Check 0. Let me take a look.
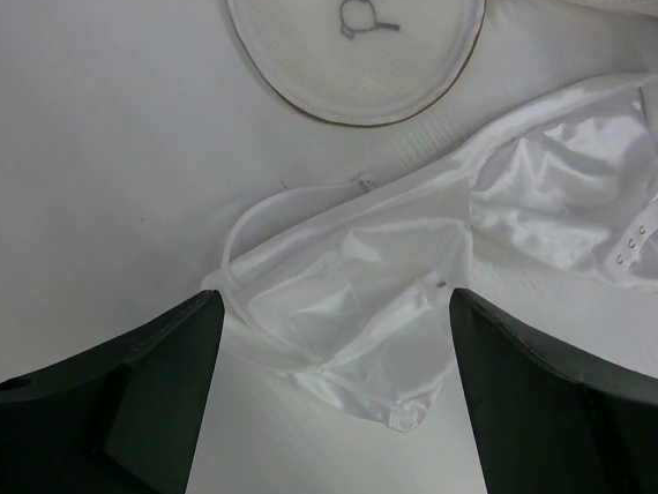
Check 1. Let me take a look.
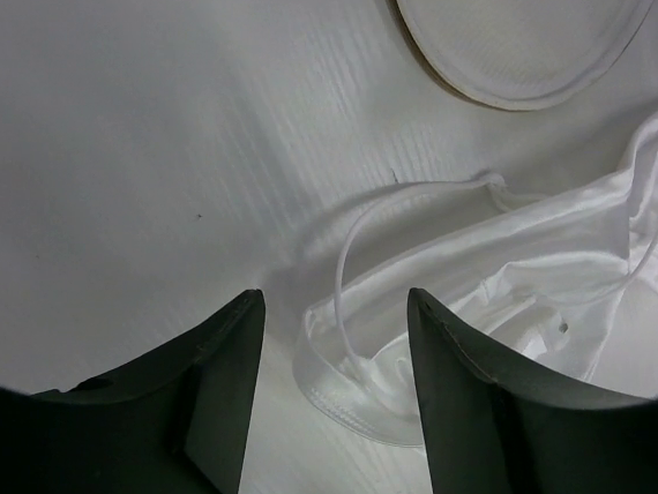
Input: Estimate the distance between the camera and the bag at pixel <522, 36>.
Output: About 204 mm
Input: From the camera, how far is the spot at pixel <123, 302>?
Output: About 173 mm
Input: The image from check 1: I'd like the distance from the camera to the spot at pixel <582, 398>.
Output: About 63 mm
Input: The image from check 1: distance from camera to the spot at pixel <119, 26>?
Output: About 148 mm
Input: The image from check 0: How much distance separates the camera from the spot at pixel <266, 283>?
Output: About 258 mm
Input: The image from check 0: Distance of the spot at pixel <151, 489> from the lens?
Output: About 95 mm
